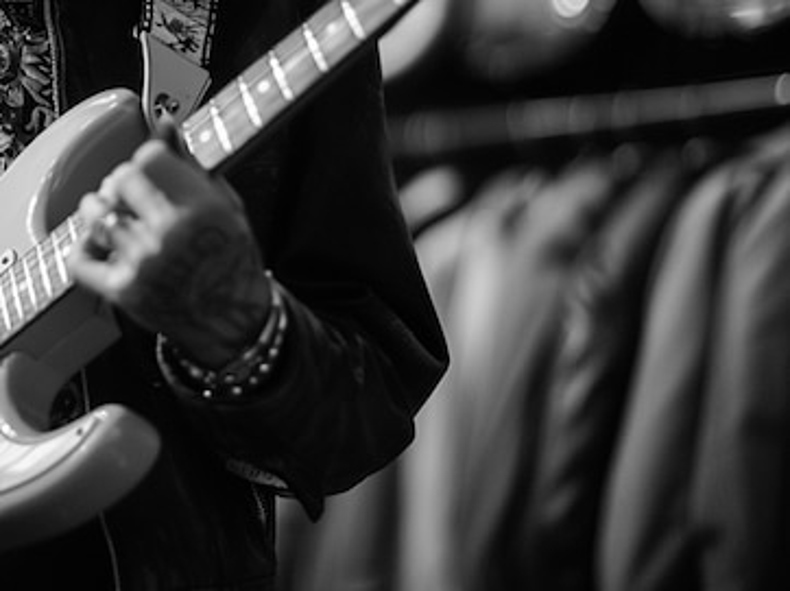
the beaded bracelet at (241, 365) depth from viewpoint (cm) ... 202
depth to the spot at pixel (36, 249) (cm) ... 213
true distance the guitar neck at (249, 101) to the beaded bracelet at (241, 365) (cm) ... 18
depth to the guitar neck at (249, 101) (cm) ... 206
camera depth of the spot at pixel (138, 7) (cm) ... 231
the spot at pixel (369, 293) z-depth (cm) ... 219
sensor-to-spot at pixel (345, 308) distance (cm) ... 218
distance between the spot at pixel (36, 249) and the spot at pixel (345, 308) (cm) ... 23
